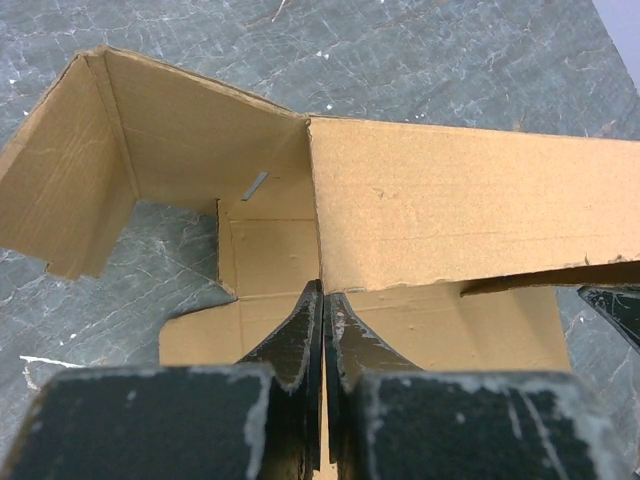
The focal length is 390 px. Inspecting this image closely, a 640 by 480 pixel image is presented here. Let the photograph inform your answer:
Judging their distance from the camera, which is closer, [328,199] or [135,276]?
[328,199]

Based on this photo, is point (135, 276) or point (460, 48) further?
point (460, 48)

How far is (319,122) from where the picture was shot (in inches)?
5.51

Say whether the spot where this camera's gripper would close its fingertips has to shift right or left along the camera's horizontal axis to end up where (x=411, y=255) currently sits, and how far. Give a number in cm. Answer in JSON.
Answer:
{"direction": "right", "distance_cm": 3.3}

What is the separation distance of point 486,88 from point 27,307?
1.514ft

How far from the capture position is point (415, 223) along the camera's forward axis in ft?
0.467

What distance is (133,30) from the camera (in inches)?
11.70

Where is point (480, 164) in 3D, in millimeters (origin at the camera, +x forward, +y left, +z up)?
(160, -64, 31)

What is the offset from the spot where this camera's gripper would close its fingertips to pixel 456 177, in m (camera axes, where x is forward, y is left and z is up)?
(0.005, -0.054, 0.044)

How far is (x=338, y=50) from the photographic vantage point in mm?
367

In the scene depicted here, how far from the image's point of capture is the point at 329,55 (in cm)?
36.1

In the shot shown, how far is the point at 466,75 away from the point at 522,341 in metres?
0.284

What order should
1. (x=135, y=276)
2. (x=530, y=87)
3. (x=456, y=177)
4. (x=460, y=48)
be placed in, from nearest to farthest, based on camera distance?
1. (x=456, y=177)
2. (x=135, y=276)
3. (x=460, y=48)
4. (x=530, y=87)

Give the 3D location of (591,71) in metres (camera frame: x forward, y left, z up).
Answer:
(0.518, -0.356, 0.225)

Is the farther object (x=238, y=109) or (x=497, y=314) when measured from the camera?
(x=497, y=314)

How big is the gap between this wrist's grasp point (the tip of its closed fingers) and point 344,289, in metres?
0.023

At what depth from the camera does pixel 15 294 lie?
23.4cm

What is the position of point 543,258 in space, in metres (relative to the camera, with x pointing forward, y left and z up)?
(0.161, -0.090, -0.008)

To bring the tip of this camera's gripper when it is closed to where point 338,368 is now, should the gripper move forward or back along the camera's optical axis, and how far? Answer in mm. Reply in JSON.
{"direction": "back", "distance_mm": 75}

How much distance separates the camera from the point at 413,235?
141 mm

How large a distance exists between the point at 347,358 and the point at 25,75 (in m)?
0.309

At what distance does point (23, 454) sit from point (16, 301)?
26.1 cm

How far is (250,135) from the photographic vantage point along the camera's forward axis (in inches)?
6.37

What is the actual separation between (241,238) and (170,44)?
0.166 meters

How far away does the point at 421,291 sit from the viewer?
343 millimetres

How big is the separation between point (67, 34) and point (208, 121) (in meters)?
0.211

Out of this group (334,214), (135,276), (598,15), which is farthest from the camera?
(598,15)
